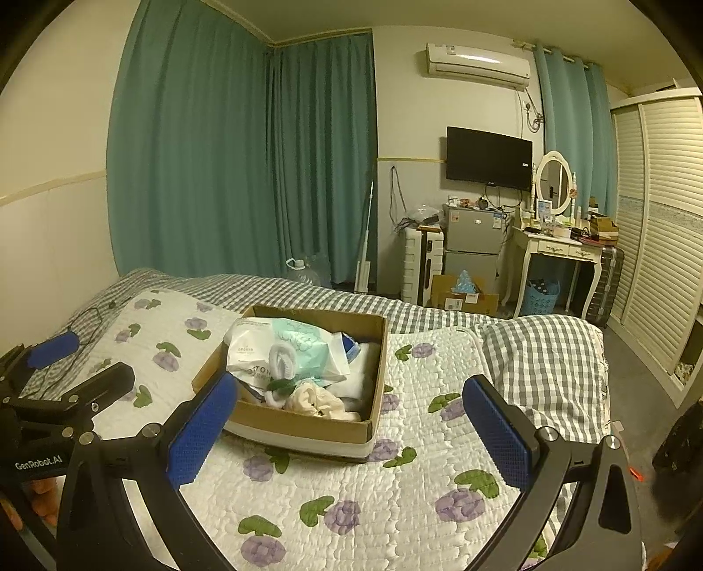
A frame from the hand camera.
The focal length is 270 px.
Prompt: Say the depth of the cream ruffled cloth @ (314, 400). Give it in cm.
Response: That's 29.2cm.

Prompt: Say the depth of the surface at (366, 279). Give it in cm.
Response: That's 225.4cm.

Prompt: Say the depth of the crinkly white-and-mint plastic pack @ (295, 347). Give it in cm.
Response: That's 33.1cm.

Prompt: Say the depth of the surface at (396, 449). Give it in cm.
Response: That's 30.6cm.

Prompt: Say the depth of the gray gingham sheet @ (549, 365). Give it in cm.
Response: That's 30.7cm.

